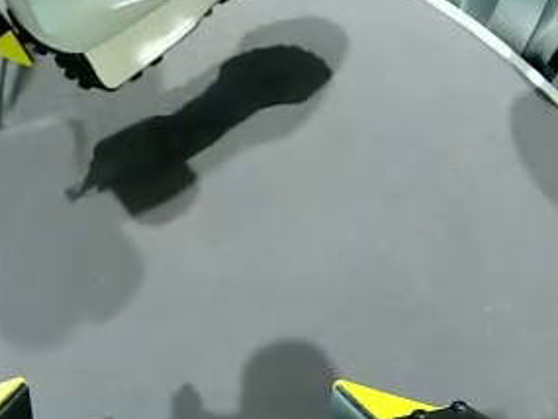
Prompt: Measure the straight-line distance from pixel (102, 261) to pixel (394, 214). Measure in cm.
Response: 25.9cm

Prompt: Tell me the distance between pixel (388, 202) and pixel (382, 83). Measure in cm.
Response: 14.8cm

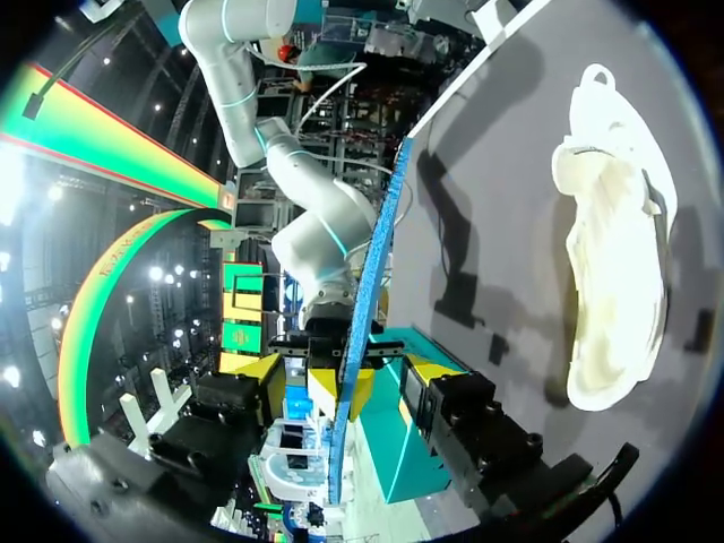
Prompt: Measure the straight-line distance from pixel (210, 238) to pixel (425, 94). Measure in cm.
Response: 584.8cm

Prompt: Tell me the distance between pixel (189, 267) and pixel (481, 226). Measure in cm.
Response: 612.9cm

